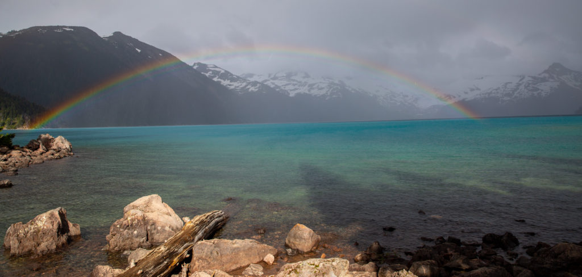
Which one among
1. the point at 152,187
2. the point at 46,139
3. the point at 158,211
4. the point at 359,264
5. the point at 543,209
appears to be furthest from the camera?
the point at 46,139

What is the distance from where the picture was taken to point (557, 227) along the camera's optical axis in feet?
43.1

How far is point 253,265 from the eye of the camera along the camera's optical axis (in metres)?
9.75

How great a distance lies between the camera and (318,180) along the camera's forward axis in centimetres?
2612

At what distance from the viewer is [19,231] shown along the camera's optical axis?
36.2ft

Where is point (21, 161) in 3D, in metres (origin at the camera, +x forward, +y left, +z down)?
(34.62, 32.99, 2.82)

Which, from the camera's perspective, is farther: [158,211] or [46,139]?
[46,139]

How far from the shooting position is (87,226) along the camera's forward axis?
14078 millimetres

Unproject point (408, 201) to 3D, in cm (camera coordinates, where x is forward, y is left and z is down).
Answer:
(1823, -758, 409)

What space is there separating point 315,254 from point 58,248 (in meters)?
10.3

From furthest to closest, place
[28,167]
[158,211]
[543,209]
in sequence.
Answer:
[28,167] > [543,209] > [158,211]

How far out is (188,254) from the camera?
10.1 m

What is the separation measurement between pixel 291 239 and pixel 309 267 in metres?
4.00

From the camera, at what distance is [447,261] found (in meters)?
9.33

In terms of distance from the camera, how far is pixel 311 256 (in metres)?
10.7

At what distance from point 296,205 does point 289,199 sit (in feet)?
5.17

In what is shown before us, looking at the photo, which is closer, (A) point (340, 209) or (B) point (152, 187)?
(A) point (340, 209)

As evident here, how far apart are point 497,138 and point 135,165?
280 feet

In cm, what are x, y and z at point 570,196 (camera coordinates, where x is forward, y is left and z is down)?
(1862, -1842, 384)

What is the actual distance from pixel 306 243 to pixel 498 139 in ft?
265

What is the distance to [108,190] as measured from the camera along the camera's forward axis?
2214 cm

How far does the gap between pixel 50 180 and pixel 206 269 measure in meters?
25.6

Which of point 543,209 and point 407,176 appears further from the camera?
point 407,176
